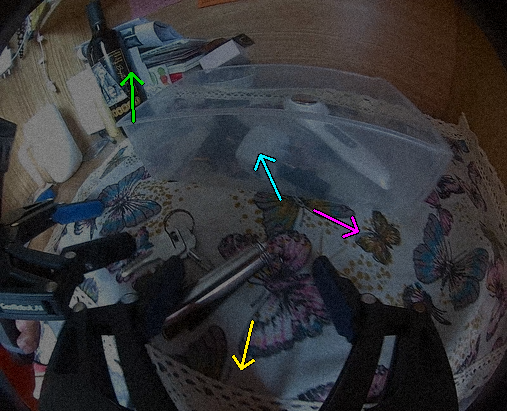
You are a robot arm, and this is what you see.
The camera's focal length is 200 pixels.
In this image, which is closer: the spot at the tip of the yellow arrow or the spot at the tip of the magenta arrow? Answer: The spot at the tip of the yellow arrow.
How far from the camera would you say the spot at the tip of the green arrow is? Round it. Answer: ~0.22 metres.
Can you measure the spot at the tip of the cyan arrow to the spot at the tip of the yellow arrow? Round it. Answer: ~0.13 metres.
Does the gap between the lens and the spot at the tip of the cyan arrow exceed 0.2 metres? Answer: No.
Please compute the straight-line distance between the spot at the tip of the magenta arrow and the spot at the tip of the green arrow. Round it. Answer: ~0.37 metres.
